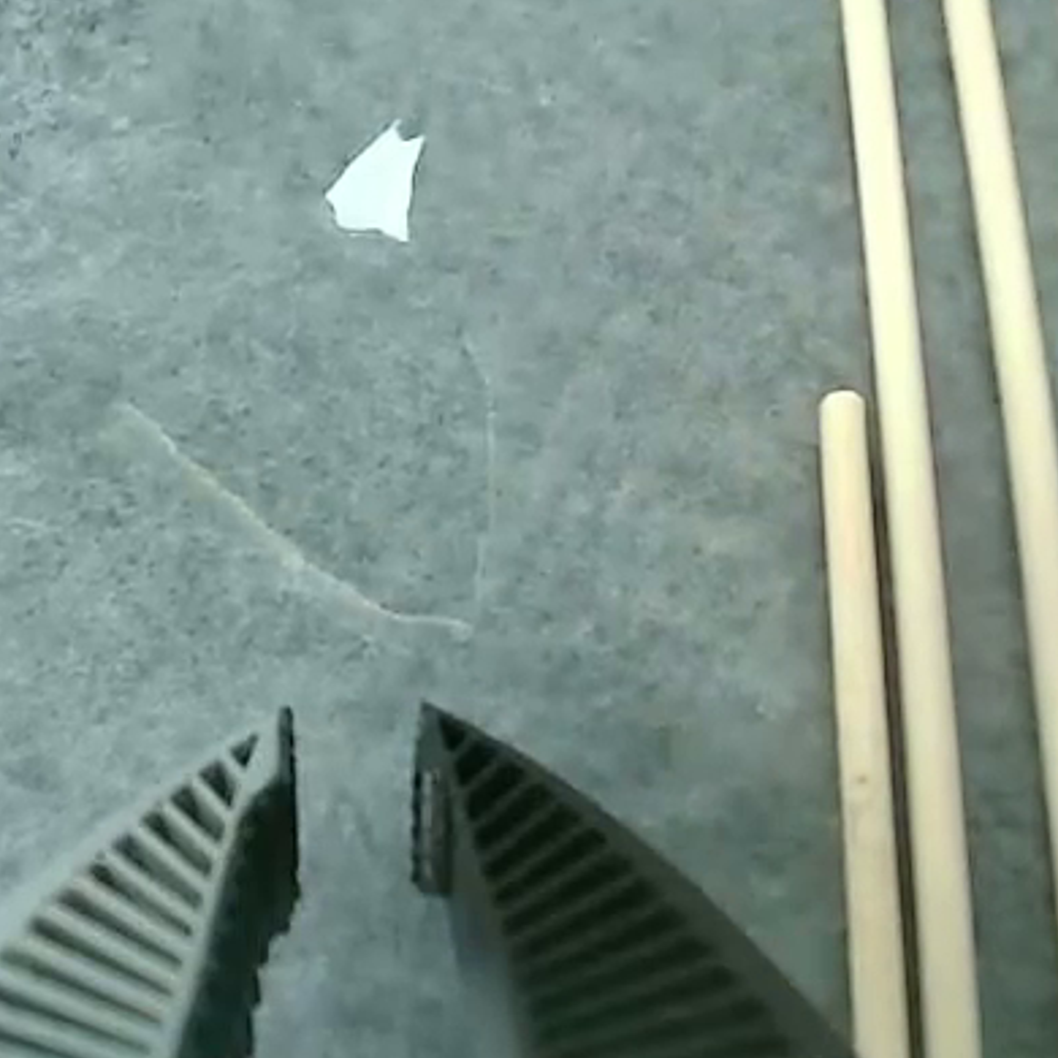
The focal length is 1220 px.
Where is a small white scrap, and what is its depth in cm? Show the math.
Location: (375, 180)
Opposite edges: (342, 171), (414, 183)
Size in the image = √((414 - 342)² + (183 - 171)²) = 73 px
Real size ≈ 1.1 cm
Depth = focal length × real size / size in the image = 1220 × 1.1 / 73 = 18.4 cm
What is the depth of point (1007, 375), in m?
0.16
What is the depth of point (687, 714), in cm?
15.6
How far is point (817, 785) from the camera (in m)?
0.15
